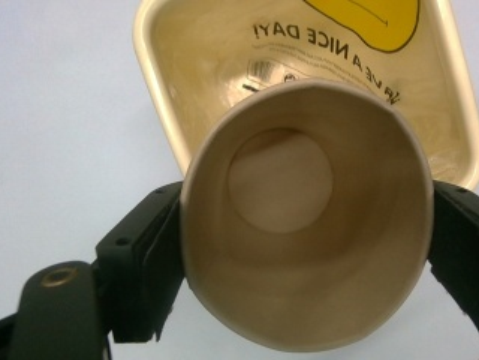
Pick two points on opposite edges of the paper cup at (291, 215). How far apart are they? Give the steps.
Physical span ≈ 6.9 cm
Edge pixels: (181, 215), (431, 215)
Apparent span = 431 − 181 = 250 px
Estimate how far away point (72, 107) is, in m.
0.287
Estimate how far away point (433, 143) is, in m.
0.194
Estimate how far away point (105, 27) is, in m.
0.280
